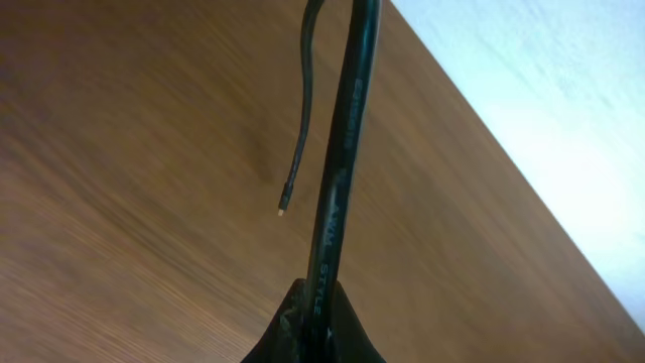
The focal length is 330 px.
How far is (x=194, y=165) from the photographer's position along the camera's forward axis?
29.5 centimetres

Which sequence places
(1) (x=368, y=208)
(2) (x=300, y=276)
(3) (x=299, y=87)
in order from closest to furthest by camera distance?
(2) (x=300, y=276) < (3) (x=299, y=87) < (1) (x=368, y=208)

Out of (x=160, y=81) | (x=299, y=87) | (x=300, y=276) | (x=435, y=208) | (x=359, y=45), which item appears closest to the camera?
(x=359, y=45)

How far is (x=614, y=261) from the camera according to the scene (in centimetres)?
57.7

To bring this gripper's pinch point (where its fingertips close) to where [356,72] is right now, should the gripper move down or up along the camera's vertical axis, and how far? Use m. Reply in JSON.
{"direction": "up", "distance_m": 0.056}

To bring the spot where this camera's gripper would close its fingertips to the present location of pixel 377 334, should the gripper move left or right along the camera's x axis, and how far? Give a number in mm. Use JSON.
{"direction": "right", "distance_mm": 62}

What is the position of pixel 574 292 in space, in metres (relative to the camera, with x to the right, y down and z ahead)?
(0.449, 0.197, 0.576)

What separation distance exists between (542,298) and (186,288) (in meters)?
0.543

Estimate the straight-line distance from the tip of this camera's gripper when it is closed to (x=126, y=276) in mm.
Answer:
231

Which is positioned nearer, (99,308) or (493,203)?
(99,308)

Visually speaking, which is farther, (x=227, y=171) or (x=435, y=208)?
(x=435, y=208)

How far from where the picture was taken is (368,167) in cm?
38.9

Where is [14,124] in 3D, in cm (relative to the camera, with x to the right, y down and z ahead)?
(-22.7, -4.2, 23.8)

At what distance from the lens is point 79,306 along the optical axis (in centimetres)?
24.3

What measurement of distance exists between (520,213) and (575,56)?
0.251 m

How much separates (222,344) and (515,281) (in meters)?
0.439

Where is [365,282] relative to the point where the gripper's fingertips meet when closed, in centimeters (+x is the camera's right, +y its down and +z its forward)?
(4.8, 7.9, 27.3)

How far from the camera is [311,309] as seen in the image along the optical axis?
73 millimetres

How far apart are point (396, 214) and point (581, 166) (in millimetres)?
298

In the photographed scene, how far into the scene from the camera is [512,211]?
51.6 centimetres

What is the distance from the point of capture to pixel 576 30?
13.65 inches

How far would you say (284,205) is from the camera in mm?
332

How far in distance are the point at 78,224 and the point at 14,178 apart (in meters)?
0.051

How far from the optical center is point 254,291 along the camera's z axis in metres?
0.307

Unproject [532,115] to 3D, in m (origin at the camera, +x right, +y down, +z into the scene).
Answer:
(0.291, -0.093, 0.451)

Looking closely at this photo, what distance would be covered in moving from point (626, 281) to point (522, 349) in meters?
0.292
